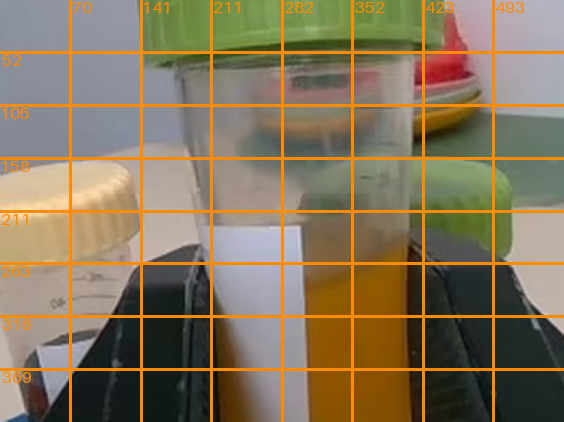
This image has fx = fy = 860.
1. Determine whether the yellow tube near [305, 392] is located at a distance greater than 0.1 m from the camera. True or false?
False.
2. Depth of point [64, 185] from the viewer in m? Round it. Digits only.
0.16
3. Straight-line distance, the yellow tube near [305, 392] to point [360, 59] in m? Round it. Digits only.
0.03
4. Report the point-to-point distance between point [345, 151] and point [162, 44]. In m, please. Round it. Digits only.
0.02
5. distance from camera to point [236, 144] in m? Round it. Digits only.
0.09
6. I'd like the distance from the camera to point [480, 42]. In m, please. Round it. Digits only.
0.69
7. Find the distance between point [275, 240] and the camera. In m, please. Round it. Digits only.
0.09
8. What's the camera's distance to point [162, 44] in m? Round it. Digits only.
0.09
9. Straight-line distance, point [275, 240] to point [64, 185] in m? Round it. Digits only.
0.09
